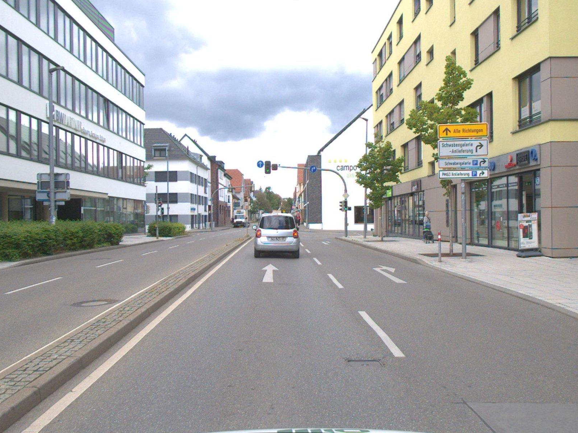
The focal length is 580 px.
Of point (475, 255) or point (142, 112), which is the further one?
point (142, 112)

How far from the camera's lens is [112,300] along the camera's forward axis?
35.1ft

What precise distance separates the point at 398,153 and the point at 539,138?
76.2 feet

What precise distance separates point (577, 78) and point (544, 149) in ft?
7.63

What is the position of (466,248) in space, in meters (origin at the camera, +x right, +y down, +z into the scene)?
(8.29, 1.41, 27.19)

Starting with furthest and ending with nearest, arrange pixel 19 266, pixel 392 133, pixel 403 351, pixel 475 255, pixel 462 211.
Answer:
pixel 392 133, pixel 462 211, pixel 475 255, pixel 19 266, pixel 403 351

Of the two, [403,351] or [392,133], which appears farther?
[392,133]

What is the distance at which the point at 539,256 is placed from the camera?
18.9 metres

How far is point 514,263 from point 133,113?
142ft

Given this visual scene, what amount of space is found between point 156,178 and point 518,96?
202ft

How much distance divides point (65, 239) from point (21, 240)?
493cm

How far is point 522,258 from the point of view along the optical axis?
748 inches

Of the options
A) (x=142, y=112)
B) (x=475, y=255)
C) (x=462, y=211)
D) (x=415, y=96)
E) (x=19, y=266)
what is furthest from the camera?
(x=142, y=112)

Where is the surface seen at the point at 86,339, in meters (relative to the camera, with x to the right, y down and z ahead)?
(-2.29, 1.33, 6.60)

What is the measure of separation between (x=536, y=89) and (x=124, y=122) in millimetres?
39351

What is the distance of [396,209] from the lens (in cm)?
4544

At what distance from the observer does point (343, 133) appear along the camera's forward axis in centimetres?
7967

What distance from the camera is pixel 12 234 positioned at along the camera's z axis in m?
21.6

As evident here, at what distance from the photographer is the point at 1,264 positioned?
2098 centimetres

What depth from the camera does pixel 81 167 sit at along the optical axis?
40430 mm

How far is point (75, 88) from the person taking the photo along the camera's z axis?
3933 cm

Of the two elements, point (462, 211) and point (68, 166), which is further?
point (68, 166)

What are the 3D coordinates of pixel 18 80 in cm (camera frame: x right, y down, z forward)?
(-1438, -692, 3108)
